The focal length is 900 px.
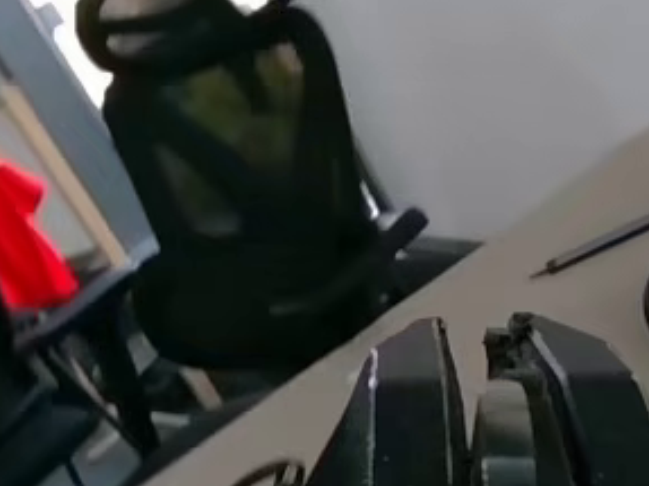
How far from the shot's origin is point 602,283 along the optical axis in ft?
2.095

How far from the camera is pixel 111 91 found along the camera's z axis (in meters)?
1.317

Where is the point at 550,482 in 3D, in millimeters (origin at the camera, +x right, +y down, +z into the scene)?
(17, 18, 67)

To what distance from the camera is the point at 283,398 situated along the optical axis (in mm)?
735

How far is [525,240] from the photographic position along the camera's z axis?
0.766m

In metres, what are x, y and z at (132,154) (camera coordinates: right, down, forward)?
(-0.280, -0.129, 1.341)

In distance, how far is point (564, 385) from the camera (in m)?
0.075

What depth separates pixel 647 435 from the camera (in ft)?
0.228

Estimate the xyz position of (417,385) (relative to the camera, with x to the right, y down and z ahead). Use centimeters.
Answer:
(0.8, 1.3, 7.8)

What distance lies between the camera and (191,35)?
122.2 centimetres

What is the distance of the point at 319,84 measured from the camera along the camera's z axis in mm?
1144

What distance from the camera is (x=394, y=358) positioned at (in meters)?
0.084
